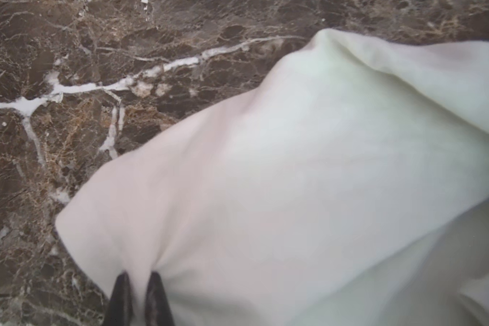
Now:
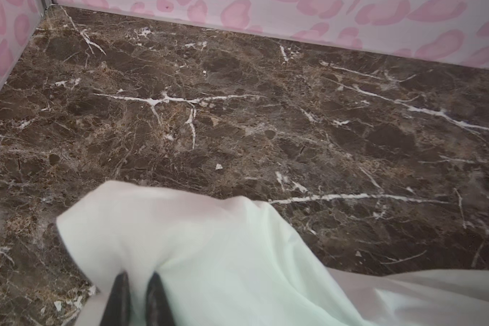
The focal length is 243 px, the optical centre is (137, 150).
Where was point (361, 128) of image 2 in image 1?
out of view
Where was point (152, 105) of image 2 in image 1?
[27, 117]
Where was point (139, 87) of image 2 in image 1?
[0, 75]
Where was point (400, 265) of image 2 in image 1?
out of view
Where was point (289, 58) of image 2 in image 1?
out of view
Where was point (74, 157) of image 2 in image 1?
out of view
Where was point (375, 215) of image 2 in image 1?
out of view
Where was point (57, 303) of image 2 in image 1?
out of view
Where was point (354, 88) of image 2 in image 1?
out of view
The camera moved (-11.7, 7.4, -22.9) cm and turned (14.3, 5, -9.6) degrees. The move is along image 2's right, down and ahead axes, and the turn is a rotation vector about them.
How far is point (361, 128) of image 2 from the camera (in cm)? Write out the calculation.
In image 1: out of view, so can't triangulate
Depth ≈ 38.1 cm
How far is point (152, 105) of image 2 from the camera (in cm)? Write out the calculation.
In image 1: (27, 117)
Lens distortion: small
With the camera's turn undone = (27, 117) rotated by (-14.3, -5, 9.6) degrees = (4, 157)
Parallax in x = 4 - 152 = -148 px
Pixels from centre = 4 - 137 = -133 px
Depth = (focal length * move right - pixels from centre * move ahead) / parallax = (243 * (-11.7) - (-133) * (-22.9)) / (-148) = (-2843.1 - 3045.7) / (-148) = -5888.8 / (-148) = 39.8 cm
